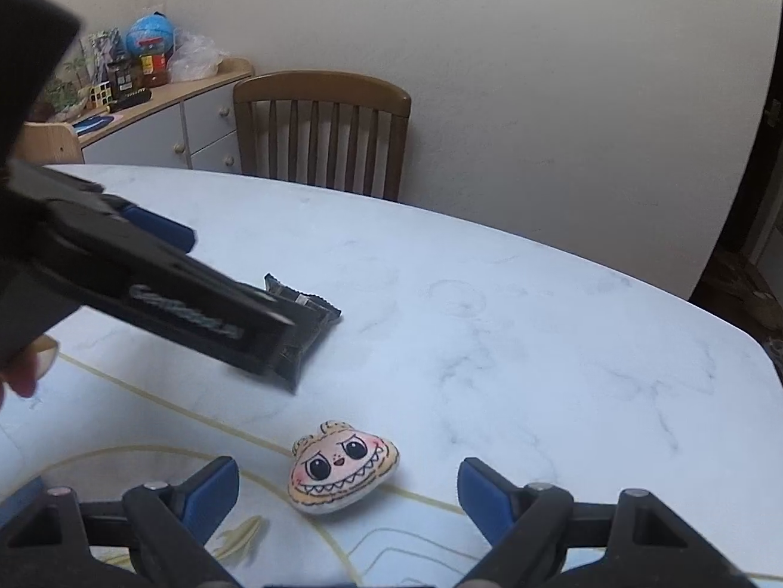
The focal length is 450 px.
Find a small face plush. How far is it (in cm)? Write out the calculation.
Pixel: (341, 463)
Endpoints: (288, 496), (377, 437)
Apparent span = √((377 - 288)² + (496 - 437)²) = 107 px
Physical span ≈ 5.0 cm
Depth = focal length · physical span / apparent span = 450 · 5.0 / 107 = 21.0 cm
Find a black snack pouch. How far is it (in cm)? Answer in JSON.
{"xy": [311, 312], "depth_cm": 28.5}
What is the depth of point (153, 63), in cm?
86.0
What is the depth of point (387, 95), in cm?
84.7
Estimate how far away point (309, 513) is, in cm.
19.7
